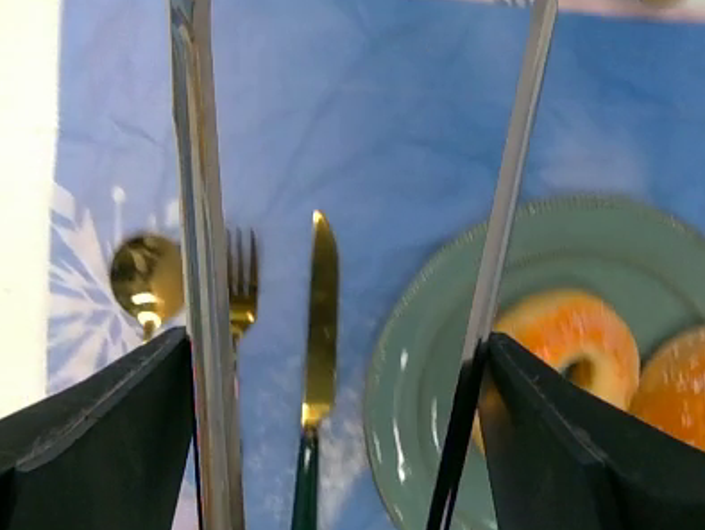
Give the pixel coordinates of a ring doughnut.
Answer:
(560,346)

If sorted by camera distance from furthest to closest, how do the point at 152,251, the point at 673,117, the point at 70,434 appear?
the point at 673,117
the point at 152,251
the point at 70,434

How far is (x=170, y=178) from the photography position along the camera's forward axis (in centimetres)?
35.1

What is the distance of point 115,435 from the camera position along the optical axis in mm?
103

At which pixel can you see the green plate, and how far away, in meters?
(408, 412), 0.358 meters

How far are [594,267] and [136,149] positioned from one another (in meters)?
0.24

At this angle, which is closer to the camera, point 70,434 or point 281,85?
point 70,434

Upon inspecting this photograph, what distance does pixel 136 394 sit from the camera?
0.365 ft

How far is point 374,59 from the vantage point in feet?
1.16

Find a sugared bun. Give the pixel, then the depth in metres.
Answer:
(700, 387), 0.330 metres

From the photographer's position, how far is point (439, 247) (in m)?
0.36

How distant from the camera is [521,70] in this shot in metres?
0.36

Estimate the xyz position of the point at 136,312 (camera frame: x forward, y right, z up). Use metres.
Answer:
(0.351, -0.107, -0.024)

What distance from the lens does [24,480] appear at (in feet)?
0.25

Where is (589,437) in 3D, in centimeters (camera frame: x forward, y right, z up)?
(8.7, 3.0, -2.2)

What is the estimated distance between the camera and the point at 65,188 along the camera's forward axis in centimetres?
34.8

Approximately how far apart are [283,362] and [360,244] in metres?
0.07

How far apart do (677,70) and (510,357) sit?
303mm

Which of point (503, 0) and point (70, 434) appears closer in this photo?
point (70, 434)
